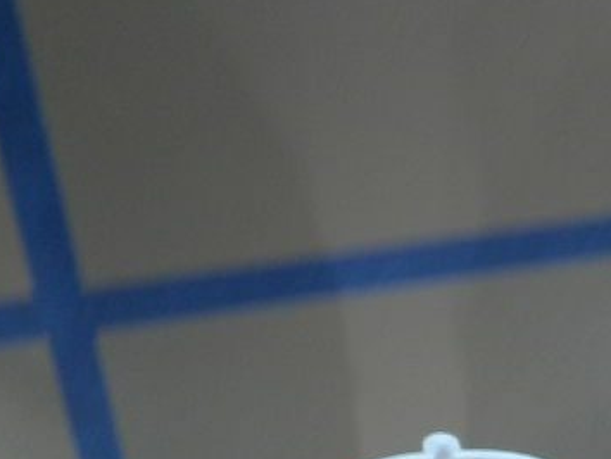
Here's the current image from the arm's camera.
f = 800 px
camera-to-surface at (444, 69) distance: 17 cm.
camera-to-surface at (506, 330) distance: 19 cm.
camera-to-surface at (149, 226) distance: 18 cm.
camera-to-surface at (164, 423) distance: 19 cm.
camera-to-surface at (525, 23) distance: 17 cm.
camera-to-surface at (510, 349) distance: 19 cm.
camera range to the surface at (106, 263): 18 cm.
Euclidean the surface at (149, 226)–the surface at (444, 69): 7 cm.
